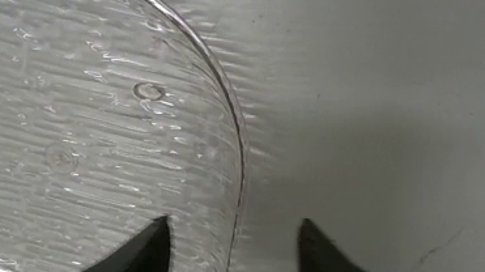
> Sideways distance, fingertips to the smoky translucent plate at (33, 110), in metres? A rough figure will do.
Probably 0.07 metres to the left.
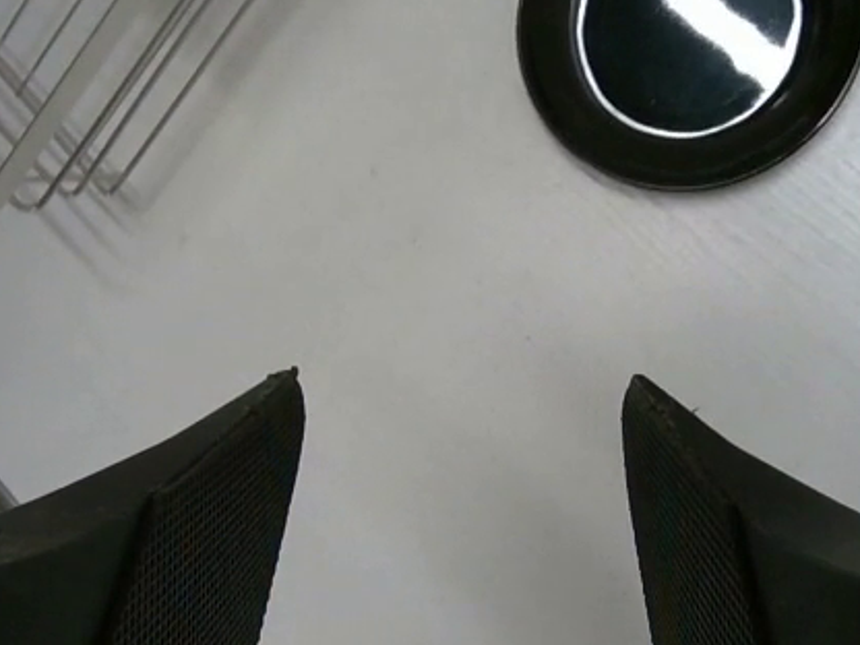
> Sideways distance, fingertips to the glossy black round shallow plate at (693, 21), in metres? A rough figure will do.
Probably 0.09 metres to the right.
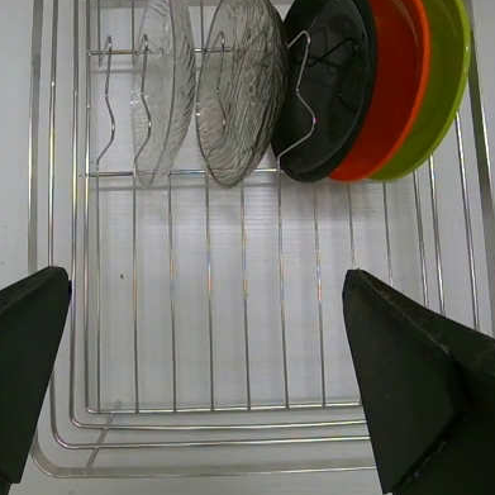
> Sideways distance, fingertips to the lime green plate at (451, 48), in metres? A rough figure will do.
Probably 0.15 metres to the right.
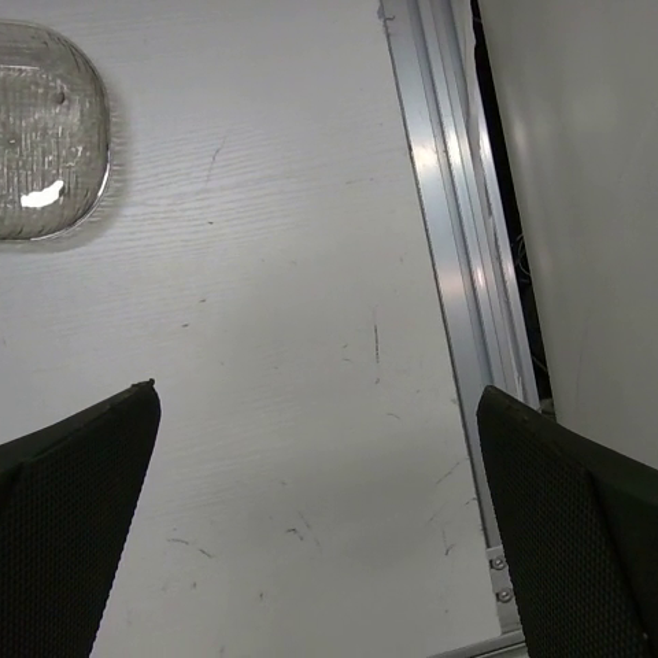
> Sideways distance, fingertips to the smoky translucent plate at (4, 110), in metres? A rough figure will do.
Probably 0.23 metres to the left.
